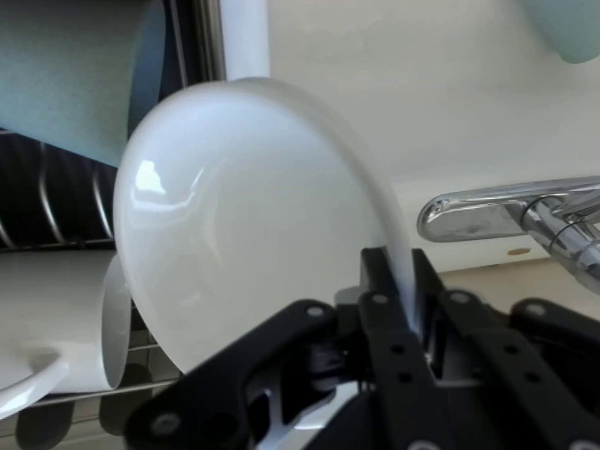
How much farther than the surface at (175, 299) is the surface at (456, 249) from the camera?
0.283 metres

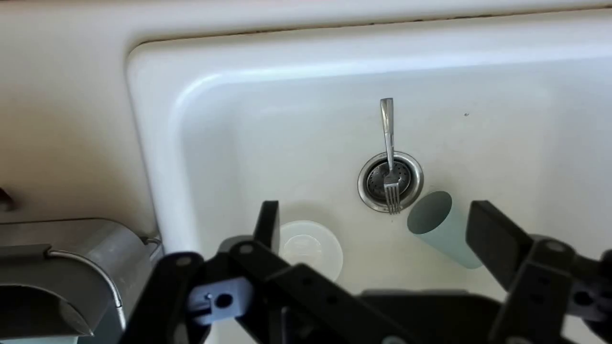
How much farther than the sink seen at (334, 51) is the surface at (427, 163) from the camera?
0.228 metres

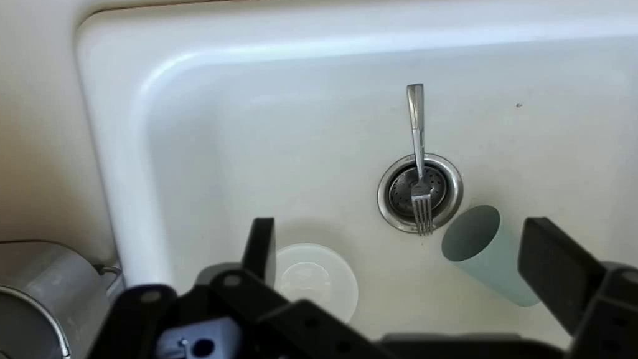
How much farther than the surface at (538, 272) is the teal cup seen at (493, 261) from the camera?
0.386 metres

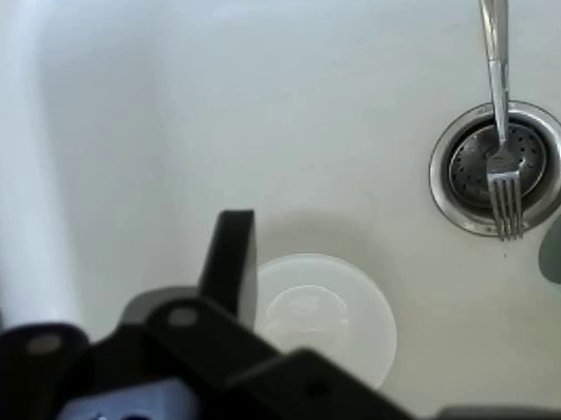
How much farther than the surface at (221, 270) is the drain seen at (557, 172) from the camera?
0.449 metres

